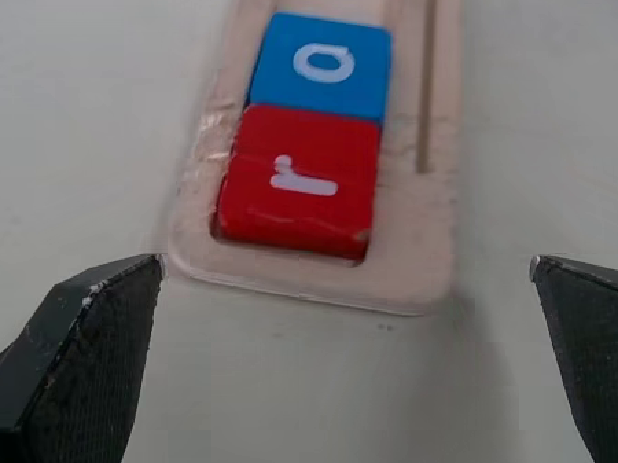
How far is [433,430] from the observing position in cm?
9.9

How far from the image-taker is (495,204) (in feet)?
0.395

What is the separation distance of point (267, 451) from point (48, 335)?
4.4 centimetres

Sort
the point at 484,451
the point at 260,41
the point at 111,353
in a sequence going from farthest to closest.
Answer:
the point at 260,41 > the point at 484,451 > the point at 111,353

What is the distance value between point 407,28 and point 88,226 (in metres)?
0.094

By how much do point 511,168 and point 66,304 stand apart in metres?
0.098

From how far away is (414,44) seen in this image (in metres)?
0.141

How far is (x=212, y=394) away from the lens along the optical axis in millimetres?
96

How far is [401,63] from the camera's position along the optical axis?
13.7 cm

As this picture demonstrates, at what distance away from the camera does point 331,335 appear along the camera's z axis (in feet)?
0.344

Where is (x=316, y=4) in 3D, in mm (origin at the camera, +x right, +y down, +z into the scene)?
(2, -61, 145)

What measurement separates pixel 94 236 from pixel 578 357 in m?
0.091

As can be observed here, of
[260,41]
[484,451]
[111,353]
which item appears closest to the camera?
[111,353]

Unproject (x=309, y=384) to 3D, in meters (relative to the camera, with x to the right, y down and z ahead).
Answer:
(0.000, 0.028, 0.100)

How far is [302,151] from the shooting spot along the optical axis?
0.387 ft

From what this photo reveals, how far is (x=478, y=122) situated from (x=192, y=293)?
78mm

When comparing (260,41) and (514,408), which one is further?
(260,41)

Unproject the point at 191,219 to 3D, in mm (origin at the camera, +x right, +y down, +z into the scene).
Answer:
(-24, -3, 112)

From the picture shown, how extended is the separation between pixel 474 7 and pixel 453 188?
0.062 metres

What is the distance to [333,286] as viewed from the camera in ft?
0.356

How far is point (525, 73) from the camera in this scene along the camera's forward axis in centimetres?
14.0

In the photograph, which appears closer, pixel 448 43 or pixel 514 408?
pixel 514 408

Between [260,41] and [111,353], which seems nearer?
[111,353]
